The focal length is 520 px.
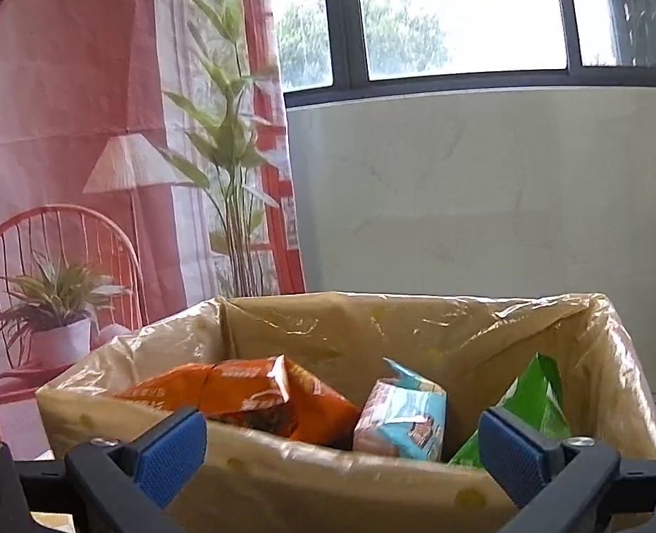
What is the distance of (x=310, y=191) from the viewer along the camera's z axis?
1.718 meters

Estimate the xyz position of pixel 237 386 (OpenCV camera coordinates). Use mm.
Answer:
(-46, 60, 258)

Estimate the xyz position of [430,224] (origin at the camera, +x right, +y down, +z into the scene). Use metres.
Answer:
(0.320, -0.133, 1.631)

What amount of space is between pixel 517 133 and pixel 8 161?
1377mm

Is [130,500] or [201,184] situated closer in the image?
[130,500]

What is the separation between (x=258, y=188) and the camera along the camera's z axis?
142.8 centimetres

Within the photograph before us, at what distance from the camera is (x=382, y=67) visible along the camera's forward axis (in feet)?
5.624

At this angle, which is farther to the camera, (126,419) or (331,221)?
(331,221)

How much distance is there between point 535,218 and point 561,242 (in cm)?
11.3

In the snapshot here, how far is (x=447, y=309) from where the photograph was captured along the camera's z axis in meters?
0.363

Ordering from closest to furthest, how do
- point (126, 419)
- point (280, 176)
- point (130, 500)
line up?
1. point (130, 500)
2. point (126, 419)
3. point (280, 176)

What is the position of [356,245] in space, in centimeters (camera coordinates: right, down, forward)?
(9.1, -6.8, 170.9)

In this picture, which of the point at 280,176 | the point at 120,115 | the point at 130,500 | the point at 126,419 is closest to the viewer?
the point at 130,500

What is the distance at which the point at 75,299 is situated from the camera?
1.062 meters

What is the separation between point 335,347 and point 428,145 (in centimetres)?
130.7

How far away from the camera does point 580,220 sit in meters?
1.500

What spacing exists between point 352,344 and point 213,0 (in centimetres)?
122.2

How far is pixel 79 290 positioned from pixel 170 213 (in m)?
0.299

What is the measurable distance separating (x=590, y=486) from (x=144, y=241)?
4.011 ft

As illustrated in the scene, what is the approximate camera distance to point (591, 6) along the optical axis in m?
1.493

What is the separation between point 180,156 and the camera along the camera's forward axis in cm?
124.3

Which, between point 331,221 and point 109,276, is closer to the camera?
point 109,276

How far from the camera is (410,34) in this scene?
1668 mm
